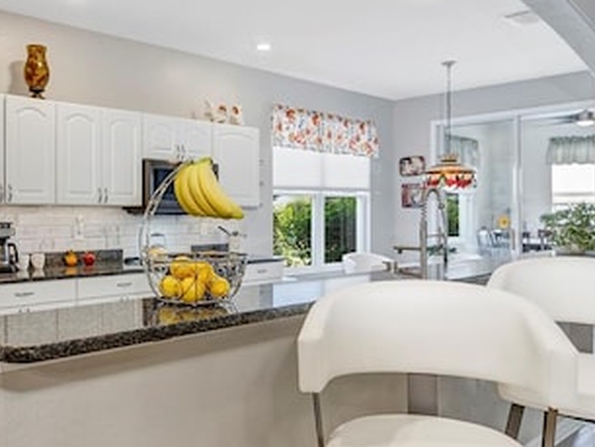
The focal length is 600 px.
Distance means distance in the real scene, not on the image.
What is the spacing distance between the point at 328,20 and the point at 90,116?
73.2 inches

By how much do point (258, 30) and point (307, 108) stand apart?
188 cm

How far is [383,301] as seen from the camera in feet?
5.28

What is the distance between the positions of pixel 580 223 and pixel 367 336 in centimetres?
309

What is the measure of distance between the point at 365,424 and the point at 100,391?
2.24 feet

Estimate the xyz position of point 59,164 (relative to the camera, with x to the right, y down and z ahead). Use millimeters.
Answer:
(-1657, -406, 3984)

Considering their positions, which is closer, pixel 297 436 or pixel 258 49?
pixel 297 436

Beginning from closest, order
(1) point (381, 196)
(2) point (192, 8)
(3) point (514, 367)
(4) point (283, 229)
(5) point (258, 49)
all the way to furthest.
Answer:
(3) point (514, 367), (2) point (192, 8), (5) point (258, 49), (4) point (283, 229), (1) point (381, 196)

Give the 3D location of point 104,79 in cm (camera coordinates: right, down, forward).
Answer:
(-154, -114, 458)

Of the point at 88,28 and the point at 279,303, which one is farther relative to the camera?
the point at 88,28

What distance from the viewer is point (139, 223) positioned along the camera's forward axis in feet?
15.8

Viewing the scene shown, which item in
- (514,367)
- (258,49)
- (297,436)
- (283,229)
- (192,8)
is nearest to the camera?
(514,367)

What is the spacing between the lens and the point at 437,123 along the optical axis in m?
7.26

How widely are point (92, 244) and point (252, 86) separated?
7.59ft

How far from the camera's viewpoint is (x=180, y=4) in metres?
3.99

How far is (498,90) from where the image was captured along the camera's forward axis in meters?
6.88

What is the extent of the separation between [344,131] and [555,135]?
7.14 ft

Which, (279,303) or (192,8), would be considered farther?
(192,8)

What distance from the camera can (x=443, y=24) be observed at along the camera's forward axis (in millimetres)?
4633

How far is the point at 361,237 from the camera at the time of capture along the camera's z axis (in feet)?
23.8

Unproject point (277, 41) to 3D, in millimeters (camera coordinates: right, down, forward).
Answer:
(-183, -1494, 4962)

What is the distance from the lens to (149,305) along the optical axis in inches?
65.6

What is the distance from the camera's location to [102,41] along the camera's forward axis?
15.0ft
